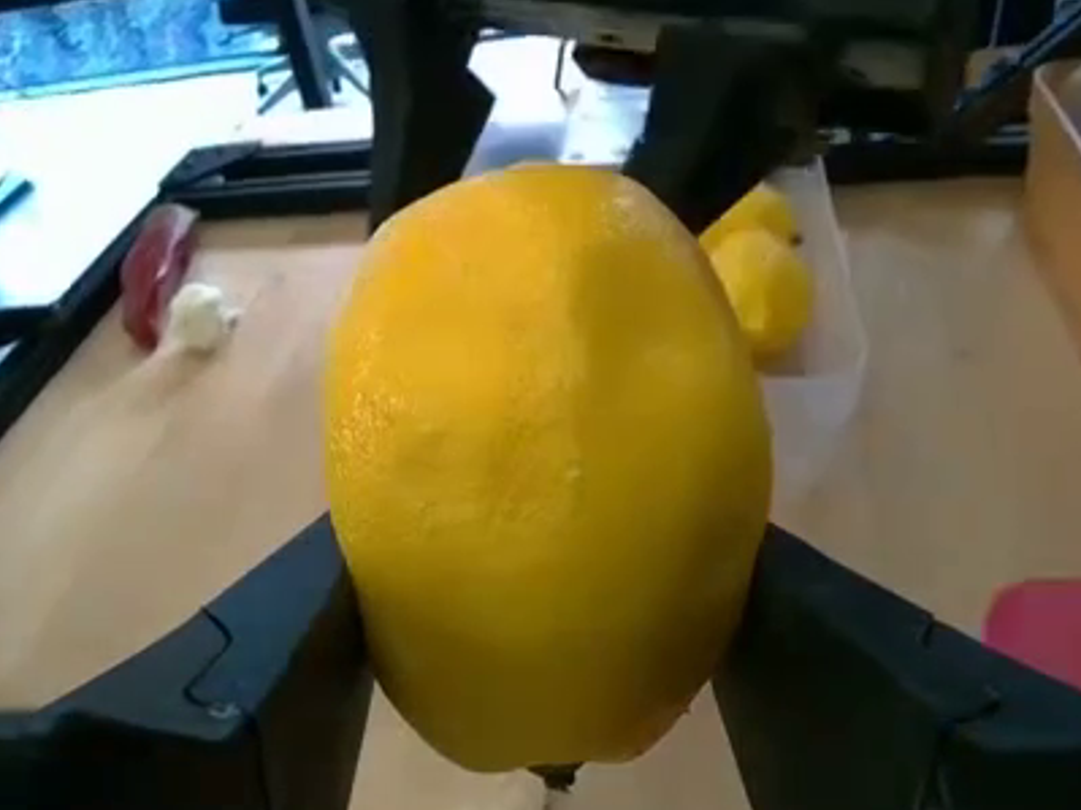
**Question:** Need depth of the lemon from the camera. A rough figure will do. Say it as you would aloud.
**Answer:** three inches

**Question:** Tell me how wide the lemon is. A rough figure will do. Say it as you would aloud.
**Answer:** two inches

